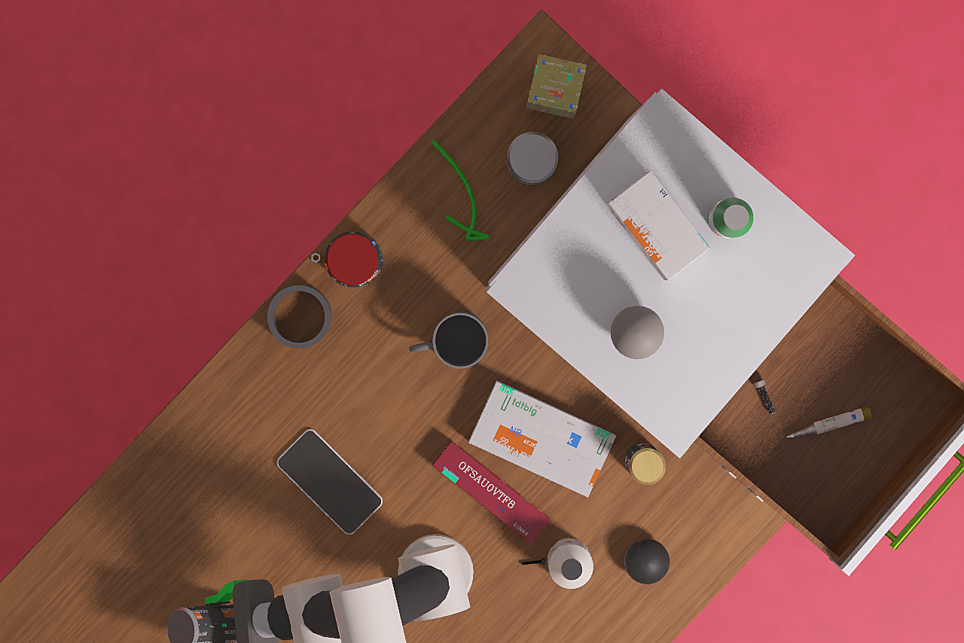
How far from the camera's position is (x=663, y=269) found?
12.065 feet

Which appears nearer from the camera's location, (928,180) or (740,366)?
(740,366)

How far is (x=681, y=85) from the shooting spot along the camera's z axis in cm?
506.2

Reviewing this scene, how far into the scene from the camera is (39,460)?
5.075 meters

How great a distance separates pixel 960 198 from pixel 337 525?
129.4 cm

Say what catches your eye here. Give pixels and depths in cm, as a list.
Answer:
- ball (647, 561): 438.8 cm

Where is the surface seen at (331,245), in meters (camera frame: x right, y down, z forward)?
(-0.215, -0.109, 4.309)

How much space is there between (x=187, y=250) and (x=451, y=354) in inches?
30.95

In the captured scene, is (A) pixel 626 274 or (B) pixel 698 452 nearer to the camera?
(A) pixel 626 274

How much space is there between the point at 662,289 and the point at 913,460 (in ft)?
1.348

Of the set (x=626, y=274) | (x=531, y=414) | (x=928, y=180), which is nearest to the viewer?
(x=626, y=274)

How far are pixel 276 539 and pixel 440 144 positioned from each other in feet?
2.070

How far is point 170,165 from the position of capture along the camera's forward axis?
5065 mm

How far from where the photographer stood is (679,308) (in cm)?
376.5

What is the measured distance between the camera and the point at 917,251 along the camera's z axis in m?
5.068

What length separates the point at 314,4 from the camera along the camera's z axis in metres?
5.060

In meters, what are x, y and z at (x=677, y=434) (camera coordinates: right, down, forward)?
(0.244, 0.141, 3.768)

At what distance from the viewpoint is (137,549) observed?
445.5 cm
